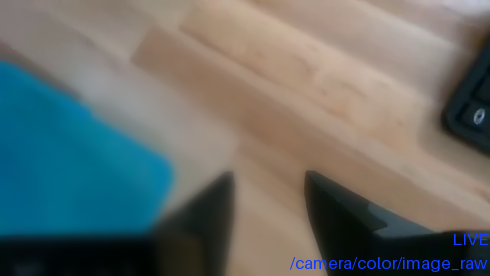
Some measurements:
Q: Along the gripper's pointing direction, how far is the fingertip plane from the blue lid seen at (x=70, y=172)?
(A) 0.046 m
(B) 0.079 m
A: (B)
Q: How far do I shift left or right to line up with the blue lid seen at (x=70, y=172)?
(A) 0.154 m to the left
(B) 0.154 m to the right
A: (A)
